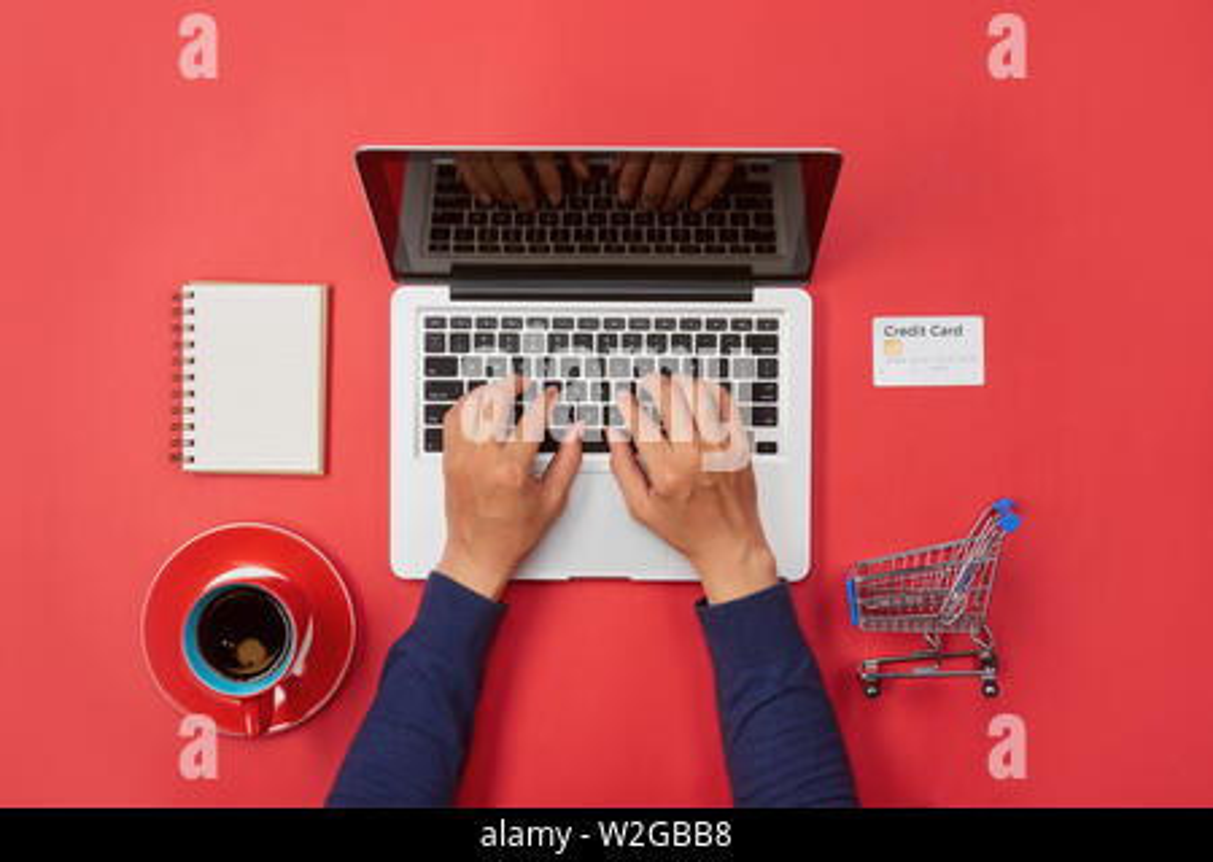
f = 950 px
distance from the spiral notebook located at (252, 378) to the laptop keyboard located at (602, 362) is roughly 28 cm
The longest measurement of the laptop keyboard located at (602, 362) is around 27 cm.
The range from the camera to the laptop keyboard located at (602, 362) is 73 cm.
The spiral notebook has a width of 11 cm.
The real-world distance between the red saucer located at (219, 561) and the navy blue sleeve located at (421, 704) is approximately 20 cm.
